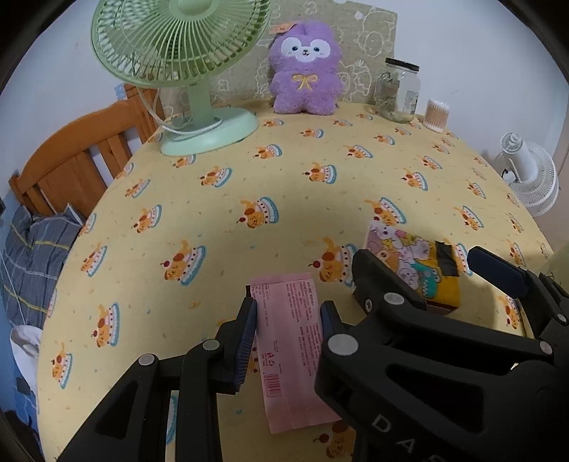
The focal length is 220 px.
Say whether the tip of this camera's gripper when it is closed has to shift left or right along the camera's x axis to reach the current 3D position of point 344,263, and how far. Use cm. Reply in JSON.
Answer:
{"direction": "right", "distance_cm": 4.2}

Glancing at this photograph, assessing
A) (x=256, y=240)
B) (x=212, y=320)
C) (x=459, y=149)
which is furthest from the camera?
(x=459, y=149)

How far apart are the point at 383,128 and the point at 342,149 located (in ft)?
0.485

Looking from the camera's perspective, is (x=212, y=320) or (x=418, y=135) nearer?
(x=212, y=320)

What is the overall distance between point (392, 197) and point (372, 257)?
13.9 cm

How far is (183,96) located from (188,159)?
11.31 inches

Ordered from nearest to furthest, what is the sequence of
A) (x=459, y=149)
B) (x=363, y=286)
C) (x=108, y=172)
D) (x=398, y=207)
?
1. (x=363, y=286)
2. (x=398, y=207)
3. (x=459, y=149)
4. (x=108, y=172)

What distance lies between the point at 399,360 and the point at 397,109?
1.549 feet

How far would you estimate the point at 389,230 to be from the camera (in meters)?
0.141

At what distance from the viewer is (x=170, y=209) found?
198 mm

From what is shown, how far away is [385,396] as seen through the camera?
3.7 cm

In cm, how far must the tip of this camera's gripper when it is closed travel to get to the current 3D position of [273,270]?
3.2

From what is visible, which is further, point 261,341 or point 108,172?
point 108,172

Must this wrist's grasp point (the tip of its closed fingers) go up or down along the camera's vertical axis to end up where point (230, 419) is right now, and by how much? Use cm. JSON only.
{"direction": "down", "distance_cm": 6.2}

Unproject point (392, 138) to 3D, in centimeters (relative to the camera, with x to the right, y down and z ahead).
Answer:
(17.5, -18.2, 30.0)

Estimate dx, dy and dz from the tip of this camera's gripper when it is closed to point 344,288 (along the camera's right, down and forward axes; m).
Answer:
(0.039, -0.007, 0.013)

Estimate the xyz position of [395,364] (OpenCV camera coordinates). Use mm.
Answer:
(27, 29, 44)

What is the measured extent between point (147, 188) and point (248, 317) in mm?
231

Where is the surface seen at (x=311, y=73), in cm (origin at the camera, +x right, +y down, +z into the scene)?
(4.4, -31.1, 29.5)

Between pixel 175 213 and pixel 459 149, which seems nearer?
pixel 175 213

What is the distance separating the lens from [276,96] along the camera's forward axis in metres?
0.346

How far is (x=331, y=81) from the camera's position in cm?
31.0

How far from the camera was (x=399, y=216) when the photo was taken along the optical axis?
0.185m

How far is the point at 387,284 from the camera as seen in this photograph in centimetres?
8.1

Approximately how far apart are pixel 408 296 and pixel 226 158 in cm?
26.0

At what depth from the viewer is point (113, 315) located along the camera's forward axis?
12.8cm

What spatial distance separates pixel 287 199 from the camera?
19.9 centimetres
